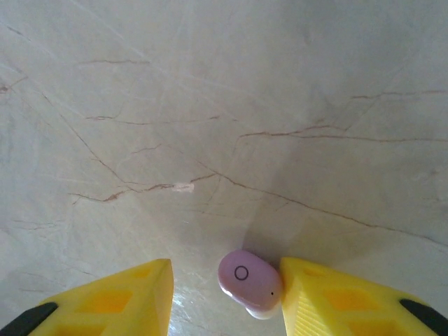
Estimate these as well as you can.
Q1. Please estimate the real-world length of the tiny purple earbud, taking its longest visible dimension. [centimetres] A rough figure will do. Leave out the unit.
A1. 2

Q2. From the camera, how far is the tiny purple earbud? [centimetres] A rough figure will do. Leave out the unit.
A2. 9

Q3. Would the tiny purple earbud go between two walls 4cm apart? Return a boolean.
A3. True

